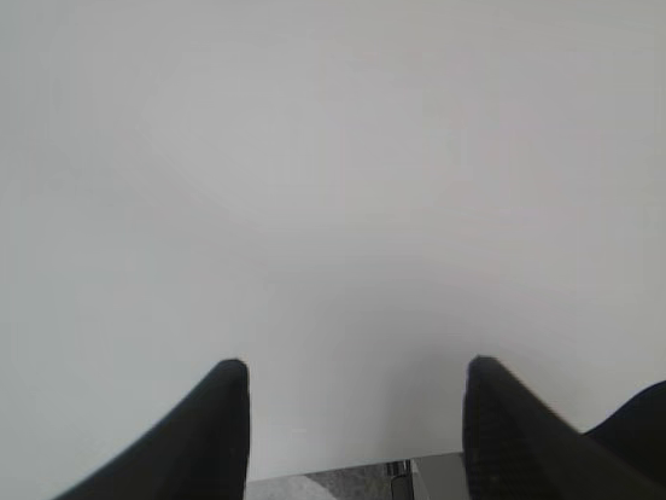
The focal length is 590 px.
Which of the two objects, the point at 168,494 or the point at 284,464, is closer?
the point at 168,494

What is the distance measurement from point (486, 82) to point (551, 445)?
280 millimetres

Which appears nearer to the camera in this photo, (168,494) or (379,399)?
(168,494)

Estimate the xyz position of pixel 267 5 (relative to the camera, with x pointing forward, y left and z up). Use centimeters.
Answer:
(33.8, 3.7, 13.8)

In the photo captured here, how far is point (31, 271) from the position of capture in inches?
13.74

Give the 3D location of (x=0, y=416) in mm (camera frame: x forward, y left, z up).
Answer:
(350, 191, -96)

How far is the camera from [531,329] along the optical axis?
0.33 metres

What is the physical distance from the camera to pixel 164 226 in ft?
1.13

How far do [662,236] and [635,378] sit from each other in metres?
0.08

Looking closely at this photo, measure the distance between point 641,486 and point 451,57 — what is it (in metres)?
0.29

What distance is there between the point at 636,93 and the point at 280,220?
0.21 m

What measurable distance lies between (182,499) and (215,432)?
1.6 centimetres

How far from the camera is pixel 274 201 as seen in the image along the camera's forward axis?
1.114 ft

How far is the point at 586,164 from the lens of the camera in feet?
1.08

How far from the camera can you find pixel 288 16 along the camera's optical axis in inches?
13.27

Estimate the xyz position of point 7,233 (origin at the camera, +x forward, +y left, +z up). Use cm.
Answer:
(35.0, 18.7, 0.9)

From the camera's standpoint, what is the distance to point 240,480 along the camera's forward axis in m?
0.11

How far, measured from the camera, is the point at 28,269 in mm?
349

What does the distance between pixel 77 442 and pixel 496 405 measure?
31.4 cm

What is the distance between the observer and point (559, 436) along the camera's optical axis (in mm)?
87

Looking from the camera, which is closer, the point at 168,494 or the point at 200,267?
the point at 168,494
